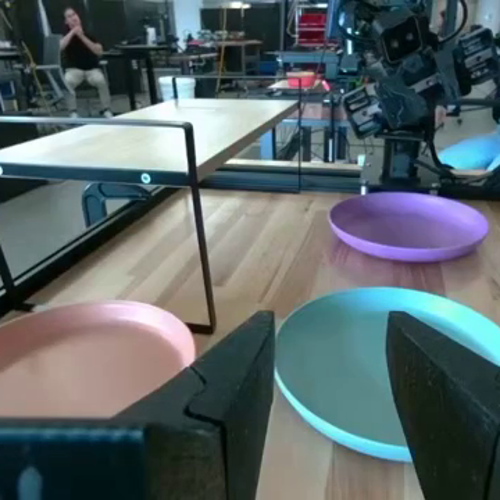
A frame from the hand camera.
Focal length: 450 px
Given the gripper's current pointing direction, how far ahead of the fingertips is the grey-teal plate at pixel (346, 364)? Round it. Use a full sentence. Depth-wise, along the approach, the grey-teal plate at pixel (346, 364) lies in front of the fingers by 20 centimeters.
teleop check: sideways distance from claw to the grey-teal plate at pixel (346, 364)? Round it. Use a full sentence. Centering the tool tip on the grey-teal plate at pixel (346, 364) calls for a sideways translation of 3 centimeters right.
